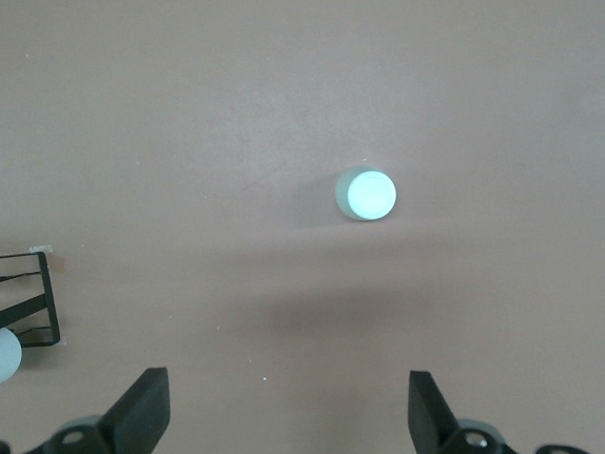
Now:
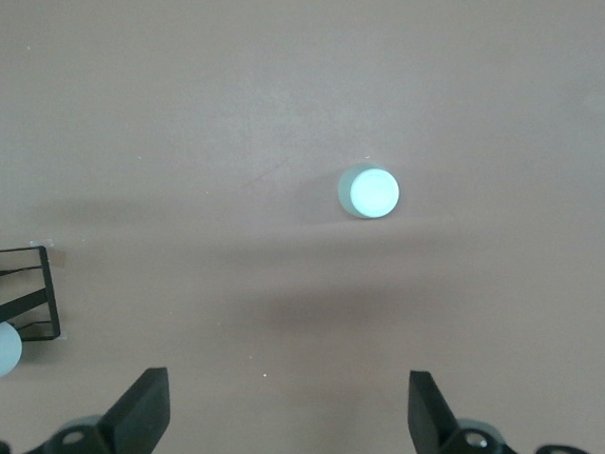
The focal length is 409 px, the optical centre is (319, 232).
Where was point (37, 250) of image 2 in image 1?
[36, 255]
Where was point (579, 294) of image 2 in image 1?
[578, 293]
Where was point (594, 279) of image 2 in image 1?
[593, 279]
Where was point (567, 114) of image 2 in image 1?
[563, 114]
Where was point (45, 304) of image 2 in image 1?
[45, 310]
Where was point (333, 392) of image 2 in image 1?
[333, 394]
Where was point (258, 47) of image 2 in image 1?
[255, 52]
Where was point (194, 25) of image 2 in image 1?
[190, 31]
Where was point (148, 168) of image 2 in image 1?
[146, 172]
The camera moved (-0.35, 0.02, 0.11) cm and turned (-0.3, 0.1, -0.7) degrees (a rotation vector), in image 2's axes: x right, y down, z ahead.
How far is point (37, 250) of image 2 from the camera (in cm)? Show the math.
Match in image 1: (36, 255)
Lens distortion: small
Corrected for the turn = (36, 255) rotated by (0.3, -0.1, 0.7) degrees = (35, 249)
Disparity in x = 35 - 37 = -2 px, too small to triangulate
Depth ≈ 55.4 cm
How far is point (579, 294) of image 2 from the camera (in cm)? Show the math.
Match in image 1: (578, 293)
Lens distortion: small
Corrected for the turn = (578, 293) rotated by (0.3, -0.1, 0.7) degrees = (576, 294)
Disparity in x = 576 - 579 = -3 px, too small to triangulate
Depth ≈ 57.9 cm
